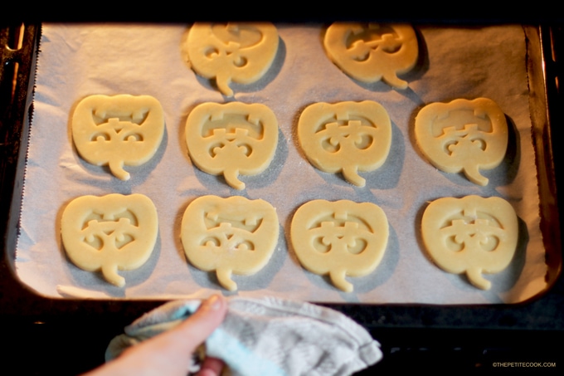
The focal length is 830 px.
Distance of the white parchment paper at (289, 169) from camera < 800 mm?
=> yes
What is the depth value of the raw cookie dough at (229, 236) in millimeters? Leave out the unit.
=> 602
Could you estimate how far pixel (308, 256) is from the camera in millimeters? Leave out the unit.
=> 589
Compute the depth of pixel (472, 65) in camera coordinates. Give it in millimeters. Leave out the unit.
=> 645
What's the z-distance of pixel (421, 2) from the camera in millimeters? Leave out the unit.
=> 589
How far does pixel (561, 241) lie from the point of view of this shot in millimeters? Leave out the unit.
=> 569
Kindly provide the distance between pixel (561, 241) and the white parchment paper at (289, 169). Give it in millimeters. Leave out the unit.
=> 201
